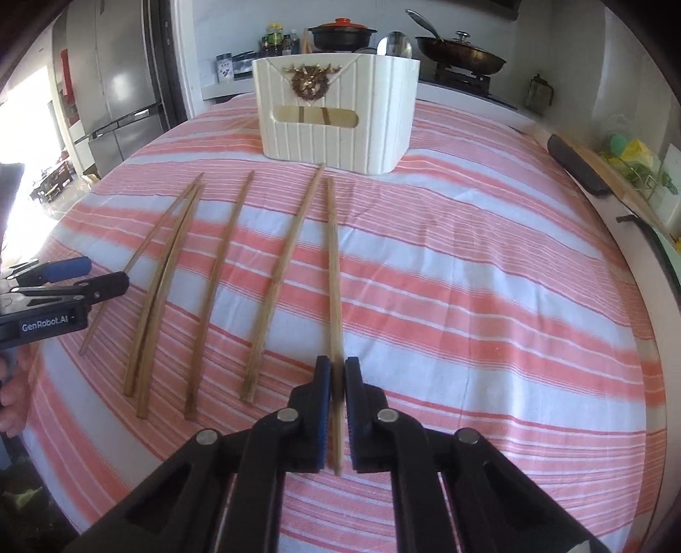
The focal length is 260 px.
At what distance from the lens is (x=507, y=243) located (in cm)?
18.5

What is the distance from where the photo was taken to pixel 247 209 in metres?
0.206

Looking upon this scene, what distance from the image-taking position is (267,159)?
268 mm

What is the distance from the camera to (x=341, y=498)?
8.8 centimetres

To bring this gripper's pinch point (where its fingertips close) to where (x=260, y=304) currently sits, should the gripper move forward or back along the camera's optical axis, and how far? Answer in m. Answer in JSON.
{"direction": "forward", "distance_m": 0.020}

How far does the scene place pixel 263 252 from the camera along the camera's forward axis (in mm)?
175

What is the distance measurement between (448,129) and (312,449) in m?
0.492

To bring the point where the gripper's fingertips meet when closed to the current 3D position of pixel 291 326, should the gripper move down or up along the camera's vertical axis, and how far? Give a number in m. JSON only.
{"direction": "up", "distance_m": 0.018}

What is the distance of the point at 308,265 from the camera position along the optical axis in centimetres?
16.7

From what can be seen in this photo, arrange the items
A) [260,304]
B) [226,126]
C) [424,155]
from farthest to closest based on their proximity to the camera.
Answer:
[226,126] > [424,155] > [260,304]

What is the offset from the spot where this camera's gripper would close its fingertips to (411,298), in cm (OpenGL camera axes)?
(4.4, 3.4, -2.3)

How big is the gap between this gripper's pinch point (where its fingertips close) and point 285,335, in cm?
3.3

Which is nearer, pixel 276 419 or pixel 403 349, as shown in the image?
pixel 276 419

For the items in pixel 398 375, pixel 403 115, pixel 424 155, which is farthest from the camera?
pixel 424 155

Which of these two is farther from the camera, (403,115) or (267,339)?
(403,115)

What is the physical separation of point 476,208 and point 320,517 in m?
0.260

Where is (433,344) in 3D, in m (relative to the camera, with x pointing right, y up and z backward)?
(0.053, -0.028, -0.135)

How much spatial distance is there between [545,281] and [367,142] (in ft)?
0.647

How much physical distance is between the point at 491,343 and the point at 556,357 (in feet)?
0.185

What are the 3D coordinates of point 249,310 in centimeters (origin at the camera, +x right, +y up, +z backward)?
(-5.1, -1.0, -14.7)

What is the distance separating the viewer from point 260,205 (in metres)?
0.209

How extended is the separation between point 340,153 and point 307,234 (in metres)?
0.109

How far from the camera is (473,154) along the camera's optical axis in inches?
11.44

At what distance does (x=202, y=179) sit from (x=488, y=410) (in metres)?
0.328

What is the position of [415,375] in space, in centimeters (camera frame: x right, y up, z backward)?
(4.0, -4.2, -12.4)

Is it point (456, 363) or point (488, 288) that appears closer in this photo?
point (456, 363)

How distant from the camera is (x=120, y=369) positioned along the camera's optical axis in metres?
0.117
